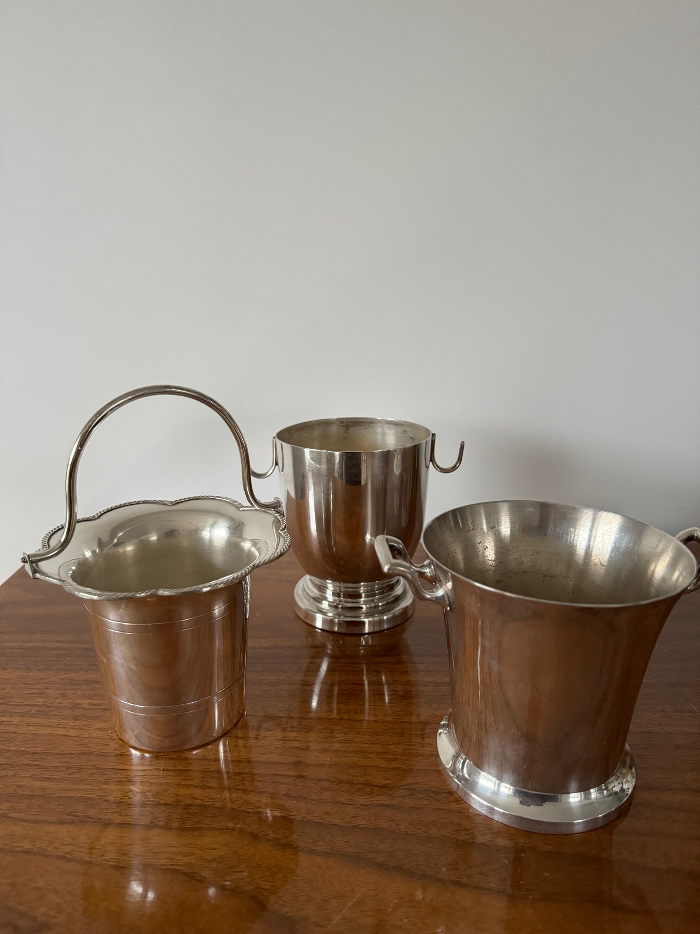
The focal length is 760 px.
In the real world, the longest dimension of the stepped base ring at x=533, y=802 is about 128 millimetres.
The scalloped silver rim at x=169, y=591 and the stepped base ring at x=533, y=802 are 295 millimetres apart.
The camera sees the stepped base ring at x=533, y=802 at a depth of 526 millimetres.
